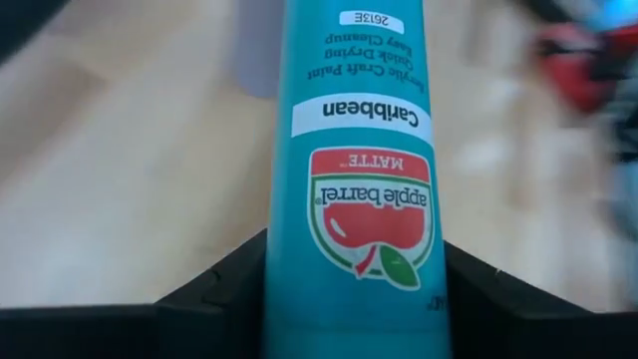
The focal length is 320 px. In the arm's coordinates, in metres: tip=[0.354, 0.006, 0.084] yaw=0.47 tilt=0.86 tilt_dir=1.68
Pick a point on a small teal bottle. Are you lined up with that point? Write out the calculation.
Small teal bottle: pixel (357, 293)
Spot straight below the gripper: (350, 239)
Offset right in the picture: about -0.017 m (measured in the arm's xy plane; from this camera angle, the point appears right of the landing spot)
Offset up in the picture: about -0.022 m
Picture right, in the arm's axes = (cos(yaw), sin(yaw)) = (cos(0.47), sin(0.47)) = (0.892, 0.453)
Picture up, in the arm's axes = (-sin(yaw), cos(yaw)) = (-0.453, 0.892)
Move = offset right * picture right + offset up * picture up = -0.017 * (0.892, 0.453) + (-0.022) * (-0.453, 0.892) = (-0.005, -0.027) m
Target = tip + move = (0.354, 0.006) + (-0.005, -0.027) = (0.349, -0.021) m
Length of the move = sqrt((-0.005)^2 + (-0.027)^2) = 0.027 m
Lined up (within 0.02 m)? 0.027 >= 0.02, so no
